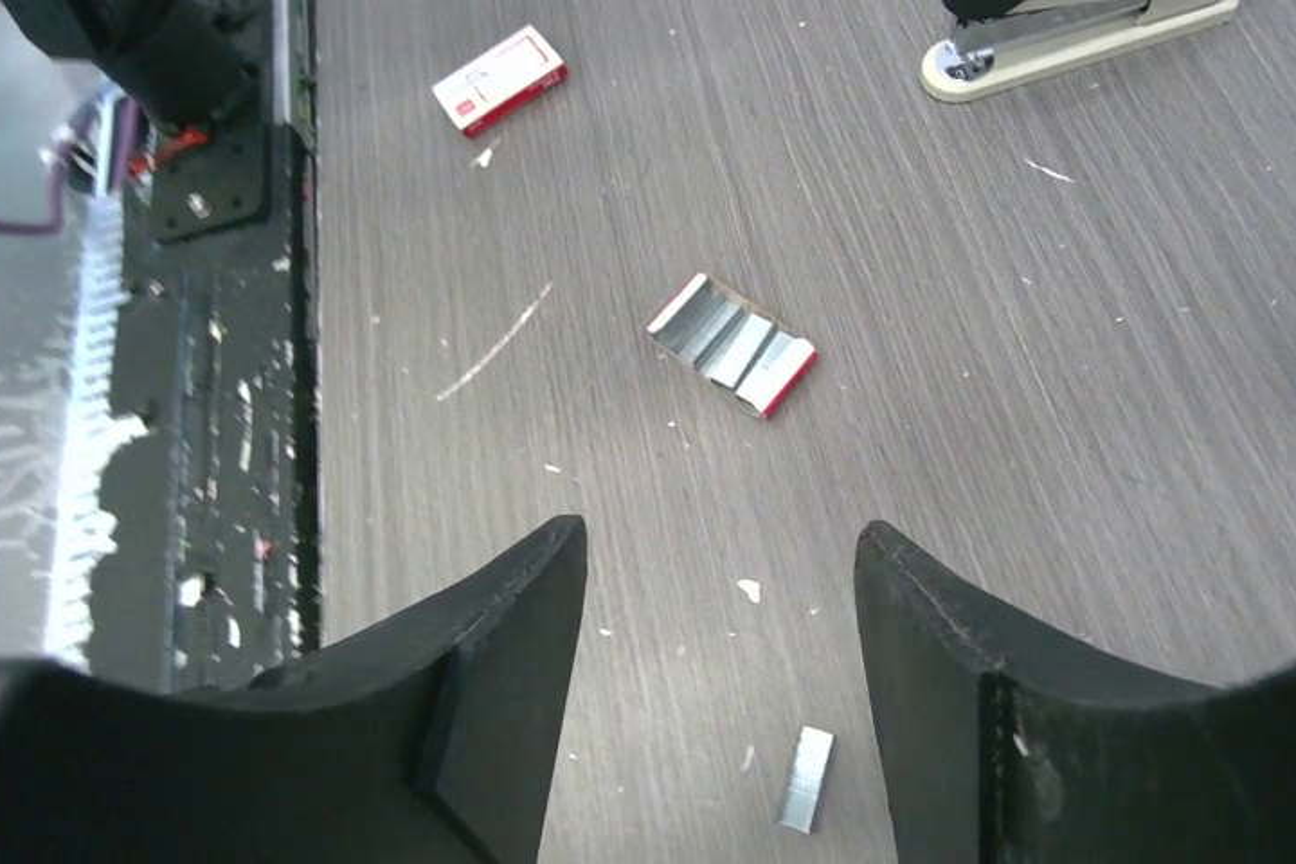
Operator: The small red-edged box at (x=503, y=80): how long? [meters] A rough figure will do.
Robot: 0.07 m
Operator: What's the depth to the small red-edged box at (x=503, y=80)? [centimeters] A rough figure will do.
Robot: 43 cm
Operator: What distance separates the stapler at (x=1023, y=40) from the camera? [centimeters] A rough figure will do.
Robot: 38 cm
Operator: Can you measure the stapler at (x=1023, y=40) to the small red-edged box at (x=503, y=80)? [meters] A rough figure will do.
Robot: 0.27 m
